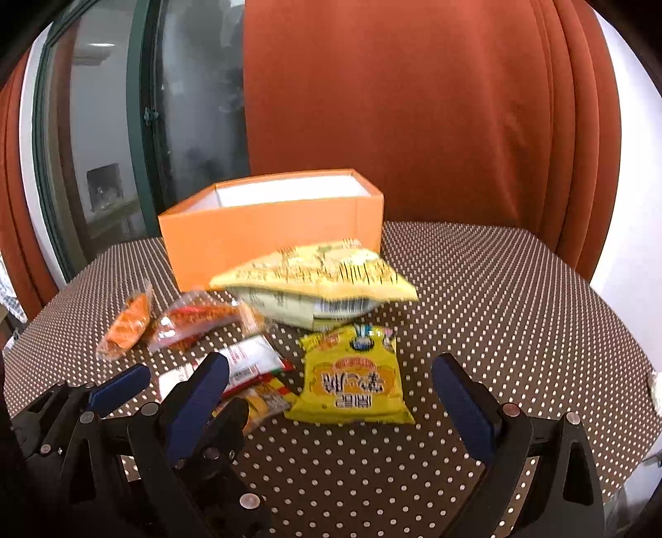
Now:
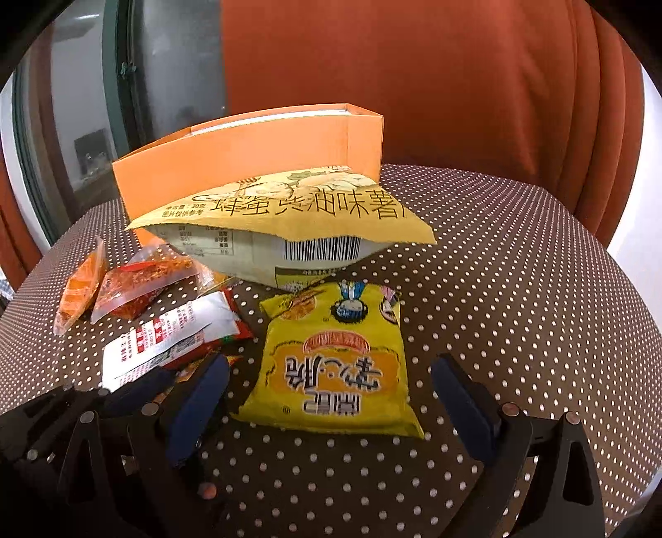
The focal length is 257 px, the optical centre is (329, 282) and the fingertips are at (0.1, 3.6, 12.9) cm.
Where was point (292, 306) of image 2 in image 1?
[323, 342]
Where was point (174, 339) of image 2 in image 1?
[231, 371]
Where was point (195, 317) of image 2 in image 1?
[246, 355]
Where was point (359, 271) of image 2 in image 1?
[366, 317]
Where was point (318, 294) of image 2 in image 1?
[340, 334]
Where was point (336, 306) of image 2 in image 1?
[353, 341]
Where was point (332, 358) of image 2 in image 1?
[352, 373]
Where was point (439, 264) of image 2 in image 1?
[426, 309]
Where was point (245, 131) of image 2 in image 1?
[278, 208]
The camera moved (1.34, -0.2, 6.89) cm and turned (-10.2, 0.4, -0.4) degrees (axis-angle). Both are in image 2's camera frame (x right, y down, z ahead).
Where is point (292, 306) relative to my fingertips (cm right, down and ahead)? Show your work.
Match in image 1: (323, 342)
Lens distortion: small
With the camera's turn undone = (323, 342) rotated by (10.2, -0.4, 0.4) degrees = (321, 295)
Parallax in x = 321 - 292 = 29 px
Pixels from centre = 321 - 329 = -8 px
Depth = (focal length * move right - pixels from centre * move ahead) / parallax = (257 * 1.34 - (-8) * 6.89) / 29 = (344.38 - (-55.12)) / 29 = 399.5 / 29 = 13.8 cm
Right of the camera = (x - centre x) * depth / focal length = (292 - 329) * 13.8 / 257 = -2.0 cm
Down from the camera = (y - centre y) * depth / focal length = (306 - 282) * 13.8 / 257 = 1.3 cm
Offset = (right, down, depth) - fingertips = (-2.0, 1.3, 13.8) - (0.1, 3.6, 12.9) = (-2.1, -2.3, 0.9) cm
Between the fingers? no
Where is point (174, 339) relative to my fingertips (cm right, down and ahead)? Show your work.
Match in image 1: (231, 371)
Lens distortion: too large to triangulate
Estimated depth ≈ 14.4 cm
Right of the camera ≈ -10.2 cm
Down from the camera ≈ 3.8 cm
Offset = (right, down, depth) - fingertips = (-10.2, 3.8, 14.4) - (0.1, 3.6, 12.9) = (-10.3, 0.2, 1.5) cm
Between the fingers? no
